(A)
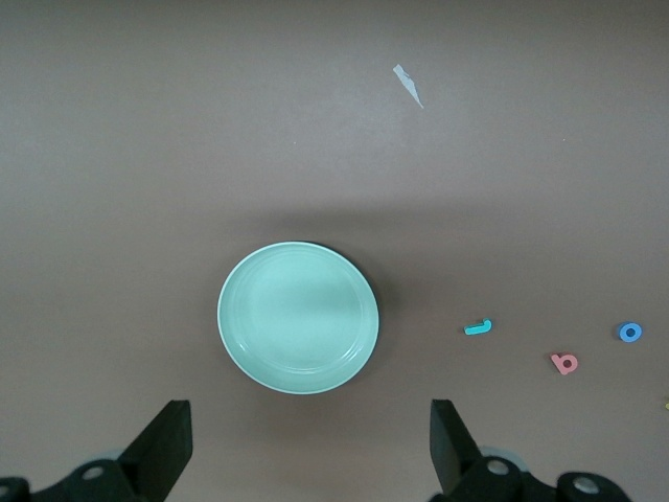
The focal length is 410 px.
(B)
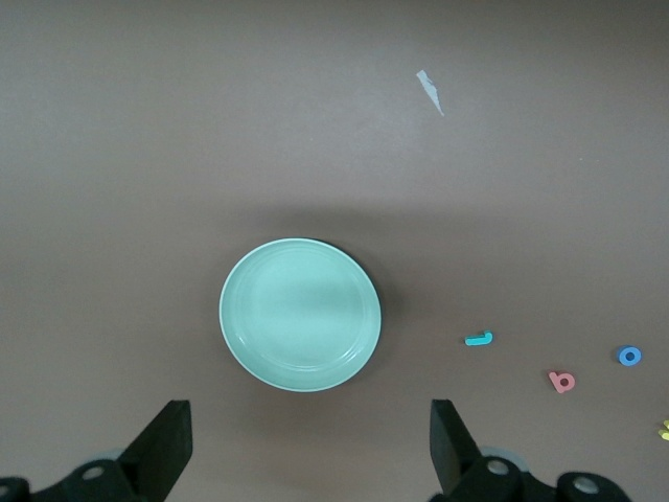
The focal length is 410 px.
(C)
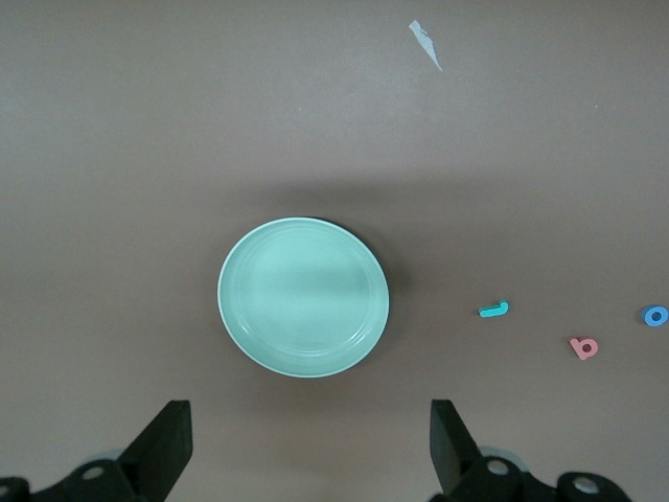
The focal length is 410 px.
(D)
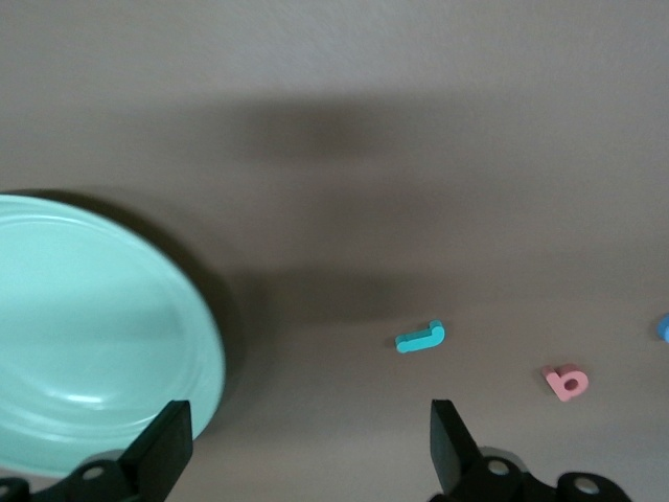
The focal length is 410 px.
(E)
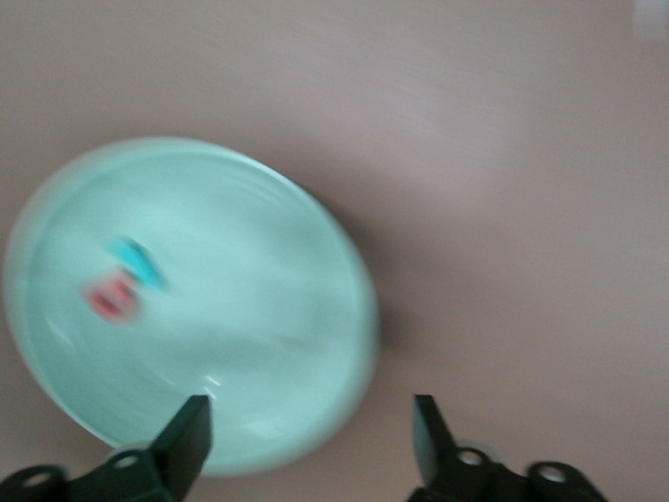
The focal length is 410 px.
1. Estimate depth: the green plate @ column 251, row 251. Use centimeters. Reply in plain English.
Estimated at 23.9cm.
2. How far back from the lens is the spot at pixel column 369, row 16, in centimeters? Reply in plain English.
Looks like 21.2cm.
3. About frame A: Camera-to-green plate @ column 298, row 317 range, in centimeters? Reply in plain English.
Roughly 51.6cm from the viewpoint.
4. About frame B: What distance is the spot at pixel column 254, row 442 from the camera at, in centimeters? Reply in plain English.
Maybe 56.7cm.
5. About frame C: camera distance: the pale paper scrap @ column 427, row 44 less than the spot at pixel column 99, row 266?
Yep
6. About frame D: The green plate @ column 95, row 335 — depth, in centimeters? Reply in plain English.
I'd say 25.3cm.
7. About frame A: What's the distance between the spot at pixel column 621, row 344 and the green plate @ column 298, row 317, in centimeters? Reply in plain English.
~40.6cm
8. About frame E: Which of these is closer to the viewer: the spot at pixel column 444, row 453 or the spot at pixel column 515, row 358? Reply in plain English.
The closer one is the spot at pixel column 444, row 453.
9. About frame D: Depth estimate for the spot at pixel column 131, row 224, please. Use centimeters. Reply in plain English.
Roughly 23.3cm.
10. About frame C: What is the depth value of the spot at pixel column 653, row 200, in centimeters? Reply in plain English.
Its depth is about 43.4cm.
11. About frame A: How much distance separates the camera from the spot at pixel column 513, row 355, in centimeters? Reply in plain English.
The spot at pixel column 513, row 355 sits about 51.4cm away.
